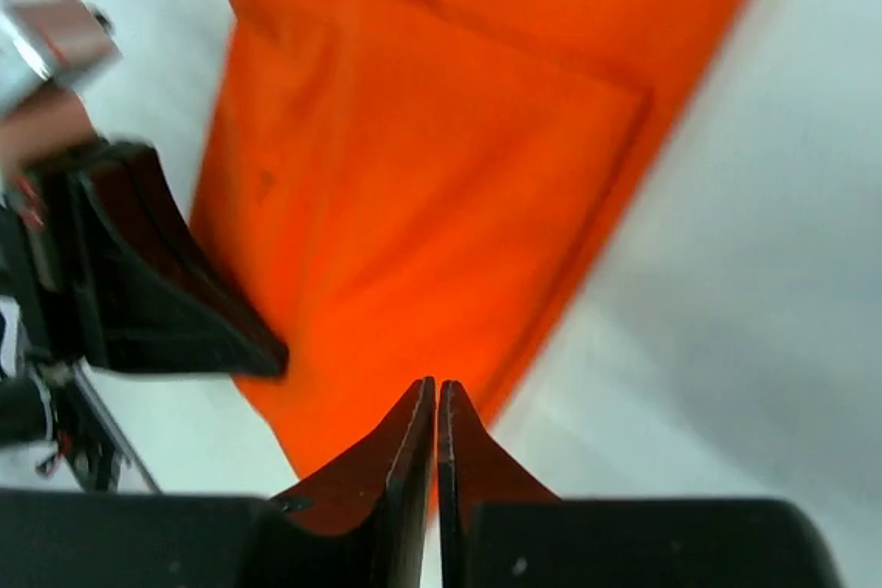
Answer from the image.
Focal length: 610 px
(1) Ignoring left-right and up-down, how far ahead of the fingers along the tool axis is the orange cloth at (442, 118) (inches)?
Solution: ~4.5 inches
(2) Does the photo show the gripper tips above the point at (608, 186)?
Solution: no
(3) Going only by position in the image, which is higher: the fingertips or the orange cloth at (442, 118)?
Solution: the orange cloth at (442, 118)
